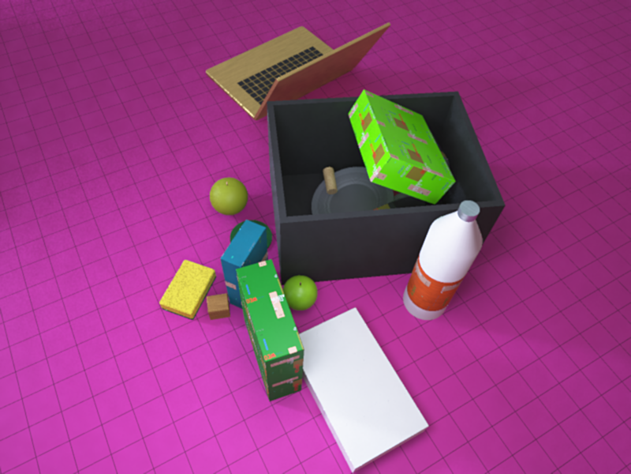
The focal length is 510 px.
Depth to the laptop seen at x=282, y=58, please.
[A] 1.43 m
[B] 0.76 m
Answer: A
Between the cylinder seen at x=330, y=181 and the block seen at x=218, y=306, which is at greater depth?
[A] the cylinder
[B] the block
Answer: A
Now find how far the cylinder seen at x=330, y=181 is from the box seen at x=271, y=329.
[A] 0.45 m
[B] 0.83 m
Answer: A
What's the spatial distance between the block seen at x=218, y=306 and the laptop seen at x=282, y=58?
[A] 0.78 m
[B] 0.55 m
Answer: A
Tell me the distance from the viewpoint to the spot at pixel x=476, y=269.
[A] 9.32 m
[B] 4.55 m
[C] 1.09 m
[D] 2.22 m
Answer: C
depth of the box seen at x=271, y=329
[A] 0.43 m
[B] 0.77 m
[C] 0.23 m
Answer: B
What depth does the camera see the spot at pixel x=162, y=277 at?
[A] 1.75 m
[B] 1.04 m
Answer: B
